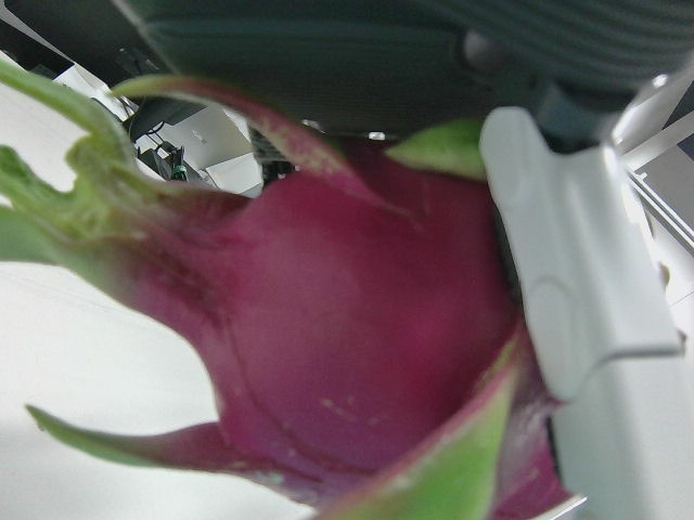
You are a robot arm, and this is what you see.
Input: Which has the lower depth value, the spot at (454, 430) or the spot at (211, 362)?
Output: the spot at (454, 430)
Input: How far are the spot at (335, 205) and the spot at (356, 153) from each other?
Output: 0.012 m
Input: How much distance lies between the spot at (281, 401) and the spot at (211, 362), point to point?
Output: 0.019 m
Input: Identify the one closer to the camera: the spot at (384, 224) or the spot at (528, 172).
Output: the spot at (528, 172)
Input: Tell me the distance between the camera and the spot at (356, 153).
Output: 0.101 m
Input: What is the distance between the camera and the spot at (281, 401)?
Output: 0.100 m
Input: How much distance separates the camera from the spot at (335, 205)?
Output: 0.099 m
